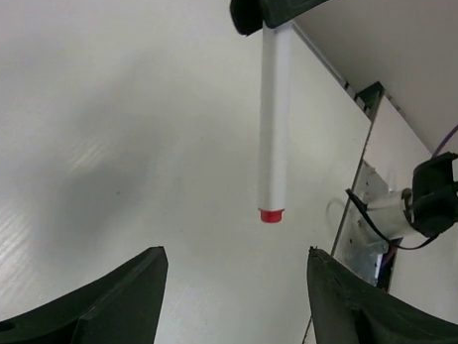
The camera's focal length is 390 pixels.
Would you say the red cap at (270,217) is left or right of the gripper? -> right
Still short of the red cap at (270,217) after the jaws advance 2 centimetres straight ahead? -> yes
